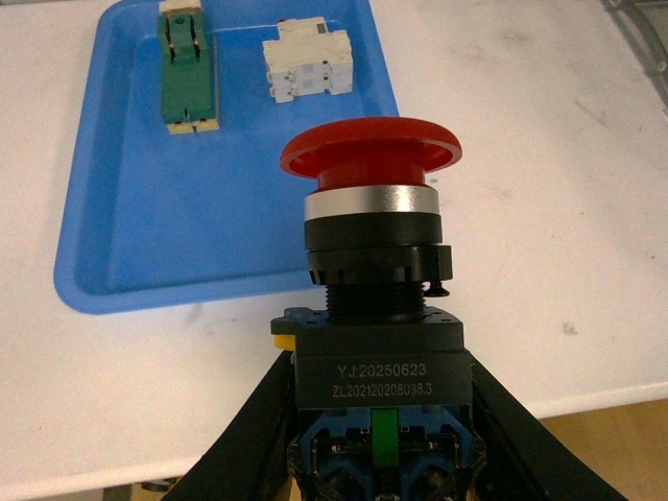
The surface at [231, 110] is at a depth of 378 mm.
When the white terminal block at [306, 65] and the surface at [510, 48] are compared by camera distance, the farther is the surface at [510, 48].
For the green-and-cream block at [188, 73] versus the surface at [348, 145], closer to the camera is the surface at [348, 145].
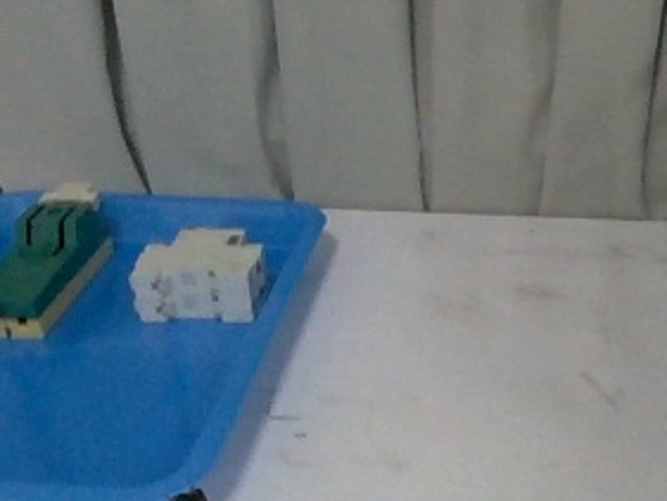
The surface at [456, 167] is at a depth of 733 mm.
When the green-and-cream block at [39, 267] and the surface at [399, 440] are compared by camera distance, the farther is the green-and-cream block at [39, 267].
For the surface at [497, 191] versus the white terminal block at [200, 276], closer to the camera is the white terminal block at [200, 276].
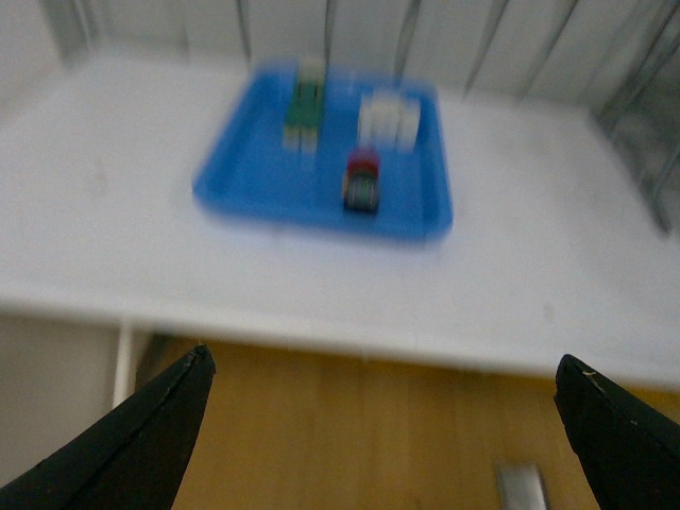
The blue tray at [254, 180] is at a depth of 486 mm.
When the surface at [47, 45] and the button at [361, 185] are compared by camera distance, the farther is the surface at [47, 45].
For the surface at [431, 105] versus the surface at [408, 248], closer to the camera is the surface at [408, 248].
